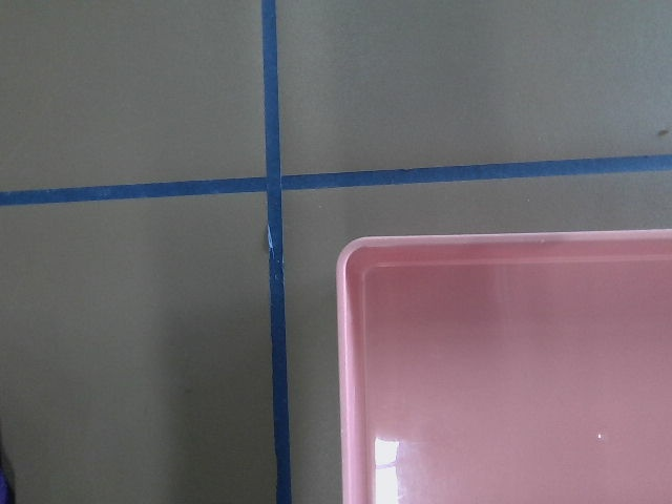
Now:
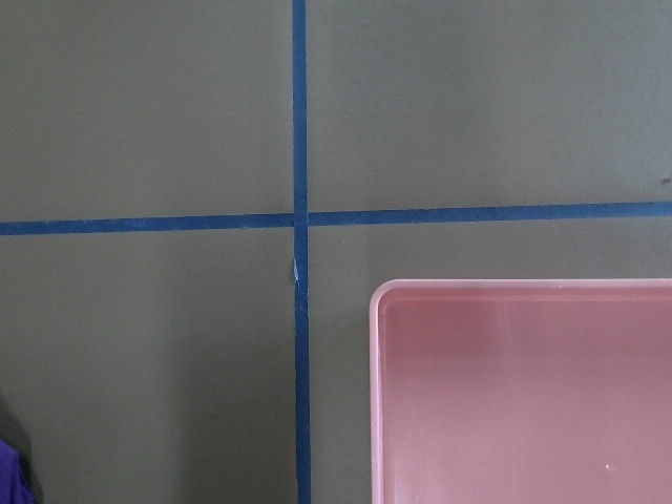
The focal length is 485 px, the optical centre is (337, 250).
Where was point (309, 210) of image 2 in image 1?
[282, 173]
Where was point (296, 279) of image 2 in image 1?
[270, 247]
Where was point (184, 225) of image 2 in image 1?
[151, 192]
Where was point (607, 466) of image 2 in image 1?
[600, 436]
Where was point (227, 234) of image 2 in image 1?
[196, 201]
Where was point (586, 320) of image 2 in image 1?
[577, 283]
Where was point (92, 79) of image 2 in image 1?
[51, 40]
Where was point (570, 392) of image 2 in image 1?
[560, 358]
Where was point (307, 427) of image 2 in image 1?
[284, 401]
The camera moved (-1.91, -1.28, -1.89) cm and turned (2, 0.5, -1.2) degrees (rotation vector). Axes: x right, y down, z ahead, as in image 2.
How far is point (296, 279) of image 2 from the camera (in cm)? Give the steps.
Match in image 1: (270, 247)
Lens distortion: small
Without the rotation = (270, 247) rotated by (-2, -0.5, 1.2) degrees = (266, 262)
Parallax in x = 266 − 296 = -30 px
Pixels from centre = 266 − 337 = -71 px
Depth = (focal length × move right − pixels from centre × move ahead) / parallax = (485 × (-1.91) − (-71) × (-1.89)) / (-30) = (-926.35 − 134.19) / (-30) = -1060.54 / (-30) = 35.4 cm
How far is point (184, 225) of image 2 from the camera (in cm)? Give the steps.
Match in image 1: (151, 192)
Lens distortion: small
Without the rotation = (151, 192) rotated by (-2, -0.5, 1.2) degrees = (148, 205)
Parallax in x = 148 − 184 = -36 px
Pixels from centre = 148 − 337 = -189 px
Depth = (focal length × move right − pixels from centre × move ahead) / parallax = (485 × (-1.91) − (-189) × (-1.89)) / (-36) = (-926.35 − 357.21) / (-36) = -1283.56 / (-36) = 35.7 cm
